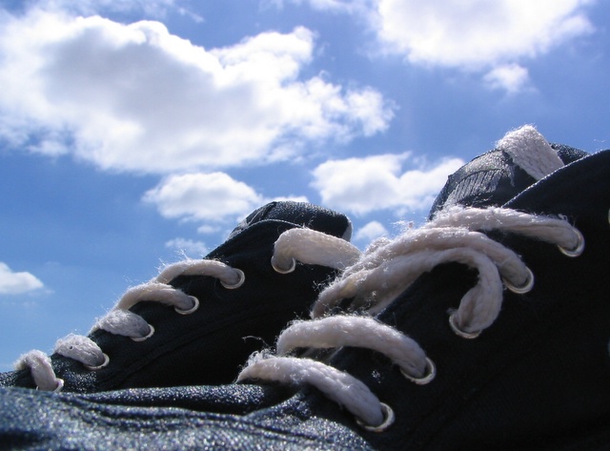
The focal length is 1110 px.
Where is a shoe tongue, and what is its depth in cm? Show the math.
Position in the image: (504, 170)
Endpoints: (432, 206), (580, 151)
Span in pixels = √((580 − 432)² + (206 − 151)²) = 158 px
True span ≈ 5.4 cm
Distance from the camera = focal length × true span / span in pixels = 1110 × 5.4 / 158 = 37.9 cm
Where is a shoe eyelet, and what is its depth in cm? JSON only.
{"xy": [383, 423], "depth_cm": 28.0}
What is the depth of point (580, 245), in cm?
31.0
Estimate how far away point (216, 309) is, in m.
0.401
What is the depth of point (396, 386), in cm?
28.8
